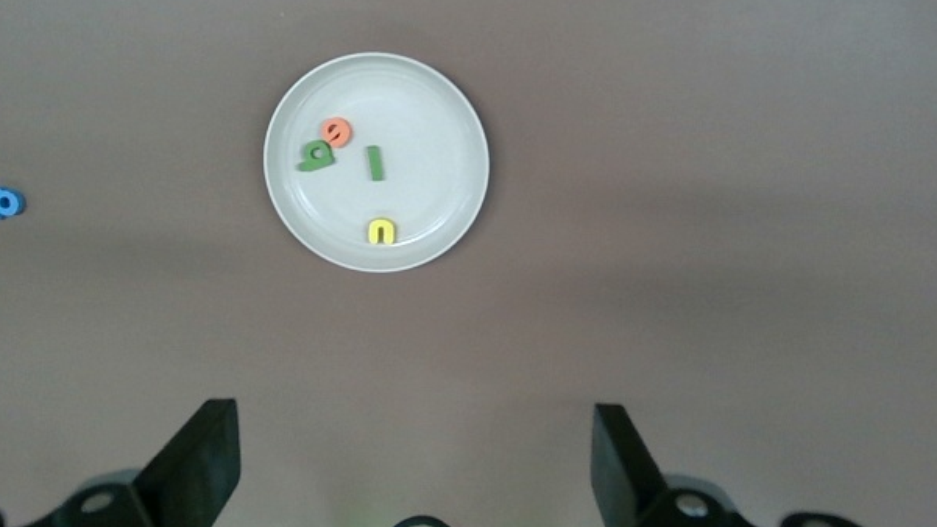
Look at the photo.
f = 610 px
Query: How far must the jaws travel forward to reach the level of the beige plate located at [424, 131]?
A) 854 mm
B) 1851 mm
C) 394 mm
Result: C) 394 mm
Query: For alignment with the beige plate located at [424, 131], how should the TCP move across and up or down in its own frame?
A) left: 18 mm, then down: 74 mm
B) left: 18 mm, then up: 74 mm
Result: B) left: 18 mm, then up: 74 mm
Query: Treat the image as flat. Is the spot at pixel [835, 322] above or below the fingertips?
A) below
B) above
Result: B) above
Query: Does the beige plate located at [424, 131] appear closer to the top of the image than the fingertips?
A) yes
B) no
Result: A) yes
